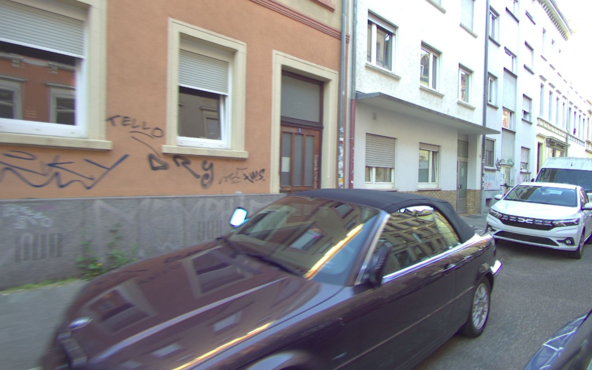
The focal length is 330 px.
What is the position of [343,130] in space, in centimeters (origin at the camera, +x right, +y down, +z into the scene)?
(109, -120, 764)

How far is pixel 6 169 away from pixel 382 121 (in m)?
7.74

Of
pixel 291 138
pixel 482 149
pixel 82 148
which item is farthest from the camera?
pixel 482 149

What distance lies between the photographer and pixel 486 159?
13730 mm

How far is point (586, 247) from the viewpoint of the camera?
805 cm

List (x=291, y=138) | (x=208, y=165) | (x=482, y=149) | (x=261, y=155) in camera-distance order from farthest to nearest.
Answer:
(x=482, y=149) → (x=291, y=138) → (x=261, y=155) → (x=208, y=165)

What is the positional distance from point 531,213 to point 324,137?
4601mm

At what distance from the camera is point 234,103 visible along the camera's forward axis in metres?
5.87

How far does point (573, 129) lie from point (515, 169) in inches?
502

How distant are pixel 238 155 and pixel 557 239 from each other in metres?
6.50

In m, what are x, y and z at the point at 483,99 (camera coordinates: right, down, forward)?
(7.55, -3.31, 13.54)

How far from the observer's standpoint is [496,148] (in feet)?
49.0

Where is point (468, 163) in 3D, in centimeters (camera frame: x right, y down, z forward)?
(695, -85, 1358)

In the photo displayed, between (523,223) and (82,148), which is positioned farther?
(523,223)

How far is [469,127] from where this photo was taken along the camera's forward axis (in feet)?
40.1

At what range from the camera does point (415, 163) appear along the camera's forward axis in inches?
394

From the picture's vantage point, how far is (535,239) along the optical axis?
707cm

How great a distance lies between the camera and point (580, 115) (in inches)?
1098

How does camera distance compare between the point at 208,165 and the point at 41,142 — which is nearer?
the point at 41,142

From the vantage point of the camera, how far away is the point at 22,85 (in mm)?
7766

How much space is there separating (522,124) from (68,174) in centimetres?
1971

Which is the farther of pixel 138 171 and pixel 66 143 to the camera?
pixel 138 171

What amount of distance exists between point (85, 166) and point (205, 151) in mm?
1706
